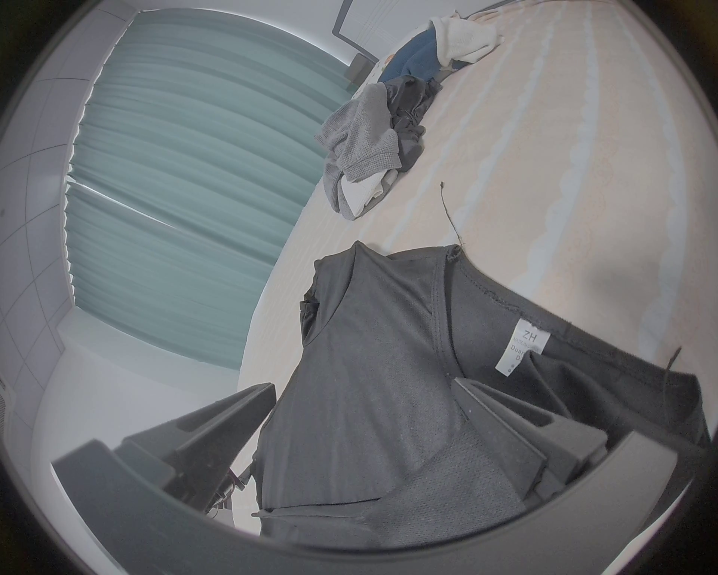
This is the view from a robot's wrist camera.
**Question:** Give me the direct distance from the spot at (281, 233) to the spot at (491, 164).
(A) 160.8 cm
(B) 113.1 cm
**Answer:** A

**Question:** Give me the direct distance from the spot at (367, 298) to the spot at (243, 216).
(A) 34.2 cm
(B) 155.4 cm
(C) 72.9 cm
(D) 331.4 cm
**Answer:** B

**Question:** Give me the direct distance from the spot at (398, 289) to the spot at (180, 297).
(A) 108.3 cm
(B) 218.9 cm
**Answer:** B

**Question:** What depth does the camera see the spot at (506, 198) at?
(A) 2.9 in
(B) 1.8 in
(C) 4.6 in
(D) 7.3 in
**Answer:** C

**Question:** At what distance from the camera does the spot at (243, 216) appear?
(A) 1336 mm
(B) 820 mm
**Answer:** A

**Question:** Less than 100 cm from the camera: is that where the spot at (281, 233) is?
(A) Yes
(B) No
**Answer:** B

